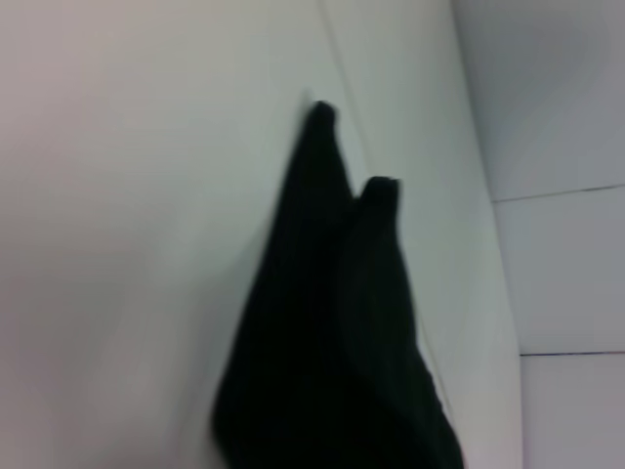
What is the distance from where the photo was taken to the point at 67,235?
140mm

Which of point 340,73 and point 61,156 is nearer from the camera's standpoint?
point 61,156

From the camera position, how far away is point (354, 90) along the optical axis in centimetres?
36.8

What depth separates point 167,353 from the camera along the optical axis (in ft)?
0.55

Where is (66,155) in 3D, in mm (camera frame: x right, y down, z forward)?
(-57, -20, 143)

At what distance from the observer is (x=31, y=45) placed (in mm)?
137

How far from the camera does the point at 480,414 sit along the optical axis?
2.215 feet

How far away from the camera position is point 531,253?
3.526ft

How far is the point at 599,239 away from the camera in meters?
1.03

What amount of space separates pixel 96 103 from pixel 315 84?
0.17 meters

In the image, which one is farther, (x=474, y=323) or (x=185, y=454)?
(x=474, y=323)

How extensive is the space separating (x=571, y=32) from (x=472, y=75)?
0.468 feet

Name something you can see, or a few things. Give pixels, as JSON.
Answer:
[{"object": "black shirt", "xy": [332, 353]}]

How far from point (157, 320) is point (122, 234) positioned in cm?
2.6

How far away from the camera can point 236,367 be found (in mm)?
201

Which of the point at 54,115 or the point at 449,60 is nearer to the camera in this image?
the point at 54,115

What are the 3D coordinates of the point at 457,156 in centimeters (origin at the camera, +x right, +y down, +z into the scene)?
(18.7, -10.1, 73.8)

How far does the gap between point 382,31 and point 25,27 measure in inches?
14.05
